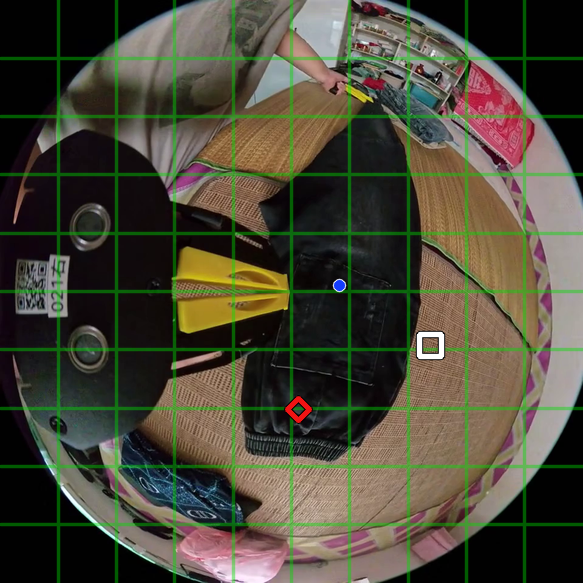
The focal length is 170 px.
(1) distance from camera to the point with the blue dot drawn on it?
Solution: 23.8 centimetres
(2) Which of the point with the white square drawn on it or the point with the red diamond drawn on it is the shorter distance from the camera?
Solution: the point with the red diamond drawn on it
